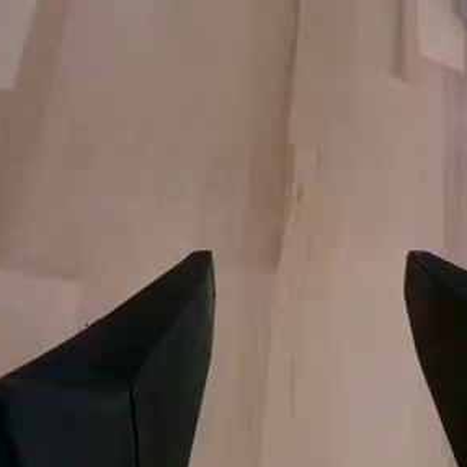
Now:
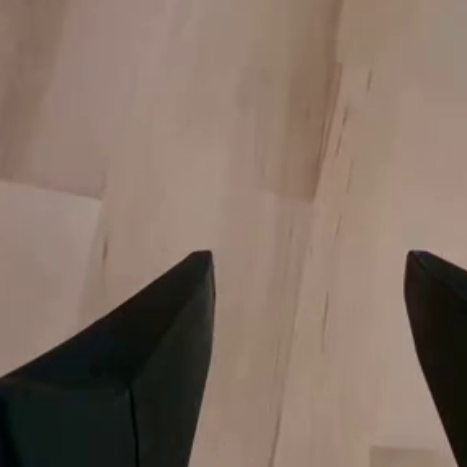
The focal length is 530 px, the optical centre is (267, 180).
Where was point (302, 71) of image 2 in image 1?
[260, 153]
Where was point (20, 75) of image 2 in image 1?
[0, 168]
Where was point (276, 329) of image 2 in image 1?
[248, 395]
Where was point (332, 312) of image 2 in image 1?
[298, 375]
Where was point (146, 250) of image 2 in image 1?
hidden
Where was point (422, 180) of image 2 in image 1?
[370, 246]
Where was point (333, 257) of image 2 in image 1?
[296, 322]
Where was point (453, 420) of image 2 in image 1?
on the gripper
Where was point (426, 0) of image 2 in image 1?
[363, 86]
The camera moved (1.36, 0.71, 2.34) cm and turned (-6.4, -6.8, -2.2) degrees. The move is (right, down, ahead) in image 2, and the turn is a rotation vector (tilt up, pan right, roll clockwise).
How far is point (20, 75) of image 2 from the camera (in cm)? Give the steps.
Same point in image 1: (0, 168)
Lens distortion: small
With the camera's turn undone = (0, 168) rotated by (6.4, 6.8, 2.2) degrees = (74, 102)
Shift in x = 74 − 20 = 54 px
Pixels from centre = 74 − 267 = -193 px
Depth = (focal length × move right − pixels from centre × move ahead) / shift = (530 × 1.36 − (-193) × 2.34) / 54 = (720.8 − (-451.62)) / 54 = 1172.42 / 54 = 21.7 cm
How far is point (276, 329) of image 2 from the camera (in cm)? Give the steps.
Same point in image 1: (248, 395)
Lens distortion: small
With the camera's turn undone = (248, 395) rotated by (6.4, 6.8, 2.2) degrees = (304, 329)
Shift in x = 304 − 276 = 28 px
Pixels from centre = 304 − 267 = 37 px
Depth = (focal length × move right − pixels from centre × move ahead) / shift = (530 × 1.36 − 37 × 2.34) / 28 = (720.8 − 86.58) / 28 = 634.22 / 28 = 22.7 cm
